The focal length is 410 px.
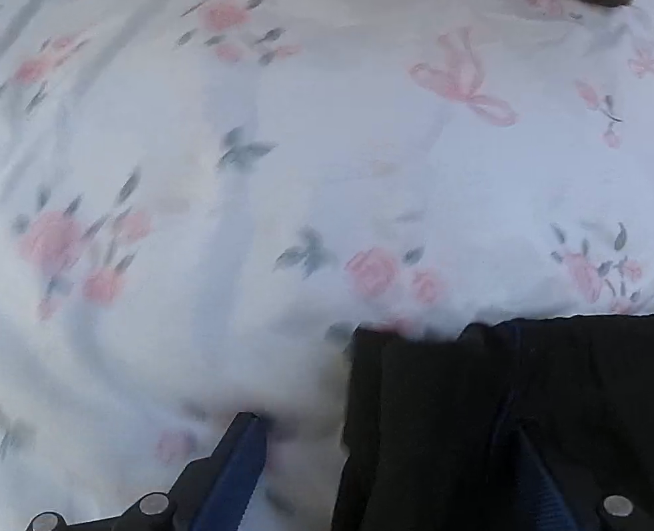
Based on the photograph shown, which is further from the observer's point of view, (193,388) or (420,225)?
(420,225)

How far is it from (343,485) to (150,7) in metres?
0.206

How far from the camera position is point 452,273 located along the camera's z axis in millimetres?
131

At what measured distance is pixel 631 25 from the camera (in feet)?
0.675

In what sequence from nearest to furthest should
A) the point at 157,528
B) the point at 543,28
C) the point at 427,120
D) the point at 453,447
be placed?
the point at 157,528
the point at 453,447
the point at 427,120
the point at 543,28

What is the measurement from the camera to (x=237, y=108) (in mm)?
139

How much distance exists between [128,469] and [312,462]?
2.14 inches

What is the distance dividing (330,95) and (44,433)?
5.82 inches

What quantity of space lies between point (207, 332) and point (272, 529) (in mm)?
60

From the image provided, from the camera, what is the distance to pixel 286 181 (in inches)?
5.22

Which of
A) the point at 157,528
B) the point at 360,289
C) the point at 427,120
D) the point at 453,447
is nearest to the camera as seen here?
the point at 157,528

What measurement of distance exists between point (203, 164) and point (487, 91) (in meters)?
0.120

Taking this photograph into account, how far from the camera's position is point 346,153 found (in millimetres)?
139

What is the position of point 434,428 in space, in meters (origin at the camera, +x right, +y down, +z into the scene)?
(0.028, 0.043, 0.101)

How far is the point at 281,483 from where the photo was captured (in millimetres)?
105

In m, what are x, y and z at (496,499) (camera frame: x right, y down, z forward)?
(0.047, 0.066, 0.096)

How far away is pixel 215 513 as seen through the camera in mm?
73

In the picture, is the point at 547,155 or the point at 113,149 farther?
the point at 547,155

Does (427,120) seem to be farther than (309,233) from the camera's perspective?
Yes

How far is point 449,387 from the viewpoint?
10.6 centimetres

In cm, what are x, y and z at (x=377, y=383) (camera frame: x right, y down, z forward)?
(1.4, 3.3, 11.1)

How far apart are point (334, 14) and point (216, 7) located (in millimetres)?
53

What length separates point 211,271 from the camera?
0.120 meters
